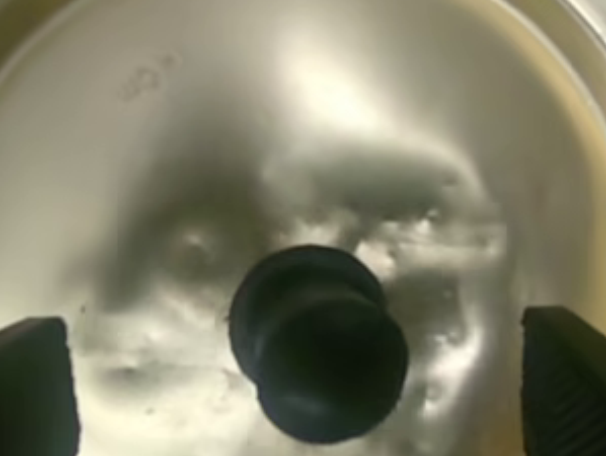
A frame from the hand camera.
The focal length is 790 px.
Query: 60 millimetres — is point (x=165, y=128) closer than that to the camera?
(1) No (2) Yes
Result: 1
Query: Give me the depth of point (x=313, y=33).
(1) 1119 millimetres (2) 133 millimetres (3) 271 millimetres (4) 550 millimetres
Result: 2
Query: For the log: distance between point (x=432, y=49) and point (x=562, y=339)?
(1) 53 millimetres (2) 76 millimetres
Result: 1
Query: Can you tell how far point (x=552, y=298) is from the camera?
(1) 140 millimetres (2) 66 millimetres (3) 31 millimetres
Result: 1
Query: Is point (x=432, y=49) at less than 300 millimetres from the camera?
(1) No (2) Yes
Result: 2
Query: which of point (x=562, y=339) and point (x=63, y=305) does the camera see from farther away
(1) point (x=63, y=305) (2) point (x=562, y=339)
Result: 1
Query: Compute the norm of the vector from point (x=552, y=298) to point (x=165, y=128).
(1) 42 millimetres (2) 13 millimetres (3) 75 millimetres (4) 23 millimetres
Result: 3
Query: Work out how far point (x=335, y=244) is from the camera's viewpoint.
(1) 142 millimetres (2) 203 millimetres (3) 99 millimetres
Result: 1
